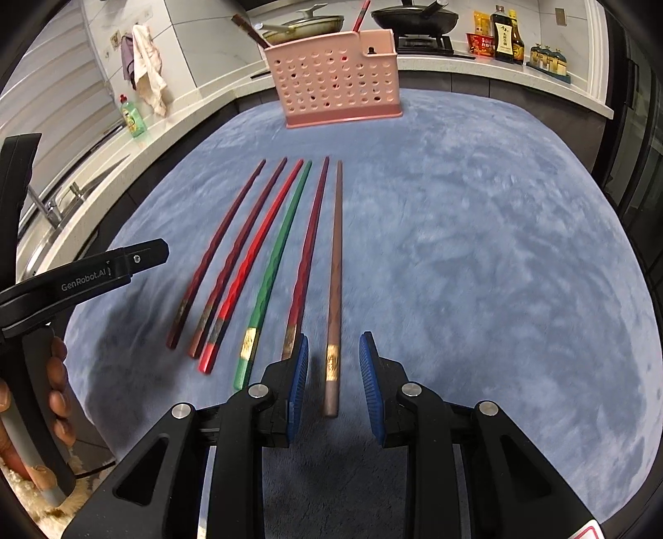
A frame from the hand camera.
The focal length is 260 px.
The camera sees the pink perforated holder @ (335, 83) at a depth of 29 centimeters.
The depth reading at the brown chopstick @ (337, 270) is 17 centimeters.
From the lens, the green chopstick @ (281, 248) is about 19 centimeters away.
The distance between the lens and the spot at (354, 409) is 12 centimeters.
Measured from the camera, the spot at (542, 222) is 17 centimeters away.
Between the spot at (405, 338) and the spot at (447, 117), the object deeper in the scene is the spot at (447, 117).
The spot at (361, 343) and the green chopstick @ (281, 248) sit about 11 centimeters from each other.
